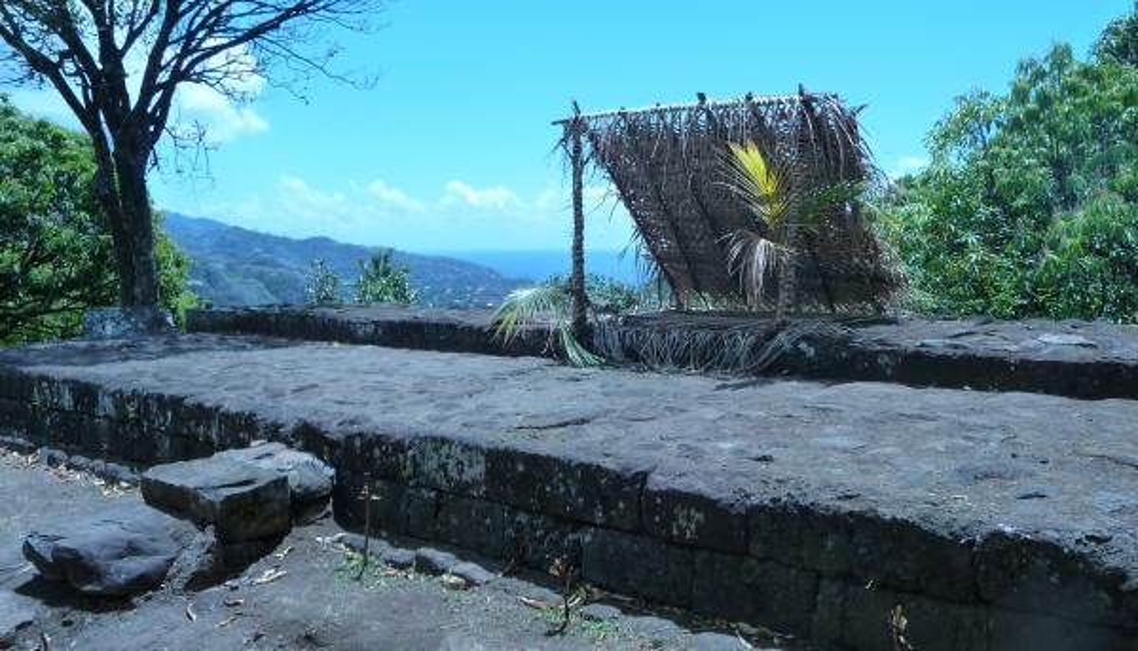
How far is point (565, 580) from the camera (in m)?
3.203
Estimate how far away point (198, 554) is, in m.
3.783
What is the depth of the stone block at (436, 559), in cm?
376.6
